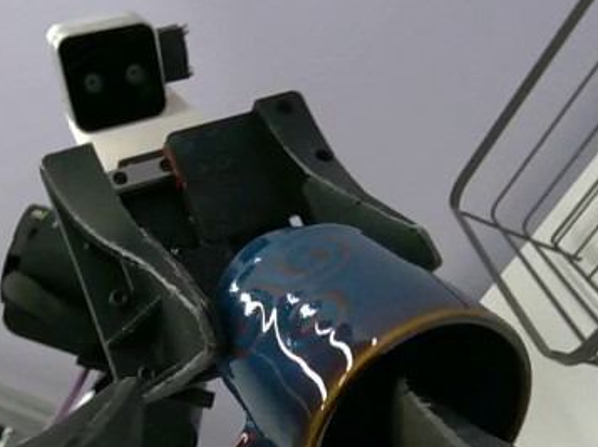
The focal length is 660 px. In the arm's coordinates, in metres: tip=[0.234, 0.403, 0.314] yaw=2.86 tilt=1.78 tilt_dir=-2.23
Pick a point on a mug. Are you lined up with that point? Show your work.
Mug: pixel (329, 318)
Where the gripper would land if lowered straight down: (280, 387)
Offset right in the image ≈ 0.017 m
Offset up in the image ≈ 0.006 m
Image right, in the arm's axes = (cos(yaw), sin(yaw)) = (cos(2.86), sin(2.86)) = (-0.961, 0.278)
Image up, in the arm's axes = (-sin(yaw), cos(yaw)) = (-0.278, -0.961)
Move = offset right × image right + offset up × image up = 0.017 × (-0.961, 0.278) + 0.006 × (-0.278, -0.961) = (-0.018, -0.001) m
Target = tip + move = (0.234, 0.403) + (-0.018, -0.001) = (0.216, 0.402) m
Length of the move = √((-0.018)² + (-0.001)²) = 0.018 m
Lined up (within 0.02 m)? 0.018 < 0.02, so yes
